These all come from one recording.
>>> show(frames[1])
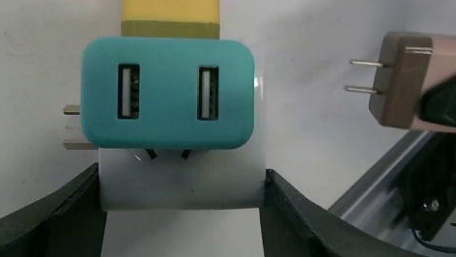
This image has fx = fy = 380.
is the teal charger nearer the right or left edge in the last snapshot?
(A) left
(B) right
(A)
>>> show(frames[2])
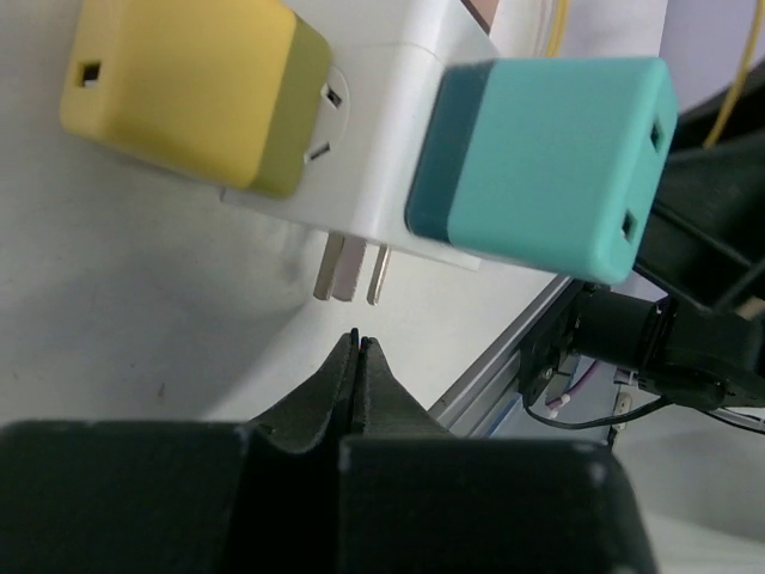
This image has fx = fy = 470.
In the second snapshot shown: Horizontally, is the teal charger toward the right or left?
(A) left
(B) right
(B)
